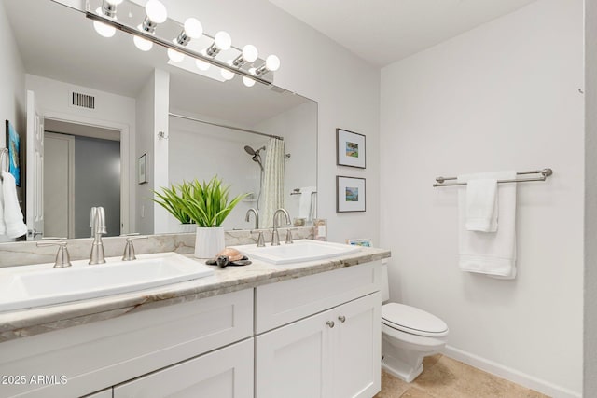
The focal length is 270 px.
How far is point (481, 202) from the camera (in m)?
1.841
